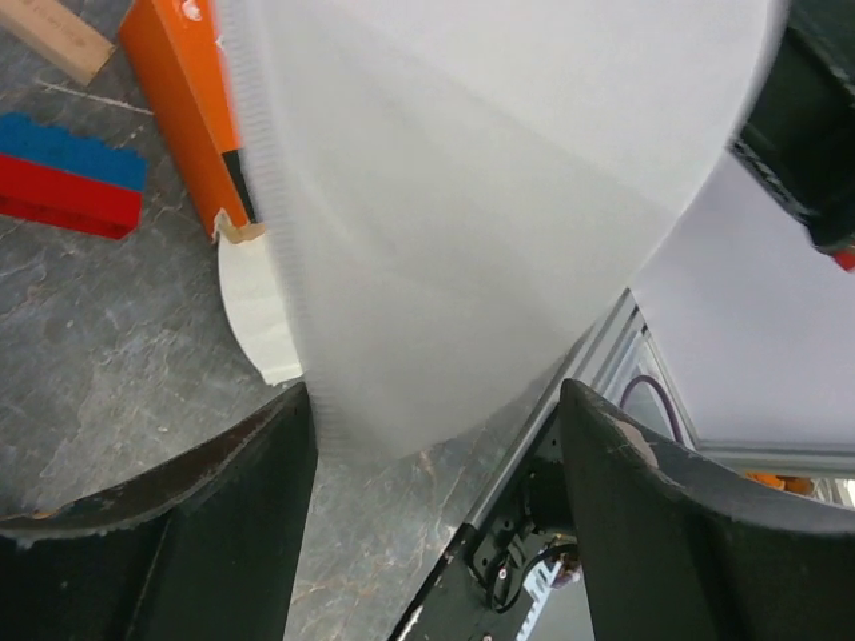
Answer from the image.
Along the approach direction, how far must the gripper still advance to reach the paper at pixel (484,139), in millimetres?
21
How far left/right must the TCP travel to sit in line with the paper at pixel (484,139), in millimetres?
right by 10
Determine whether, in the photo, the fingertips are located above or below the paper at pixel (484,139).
below
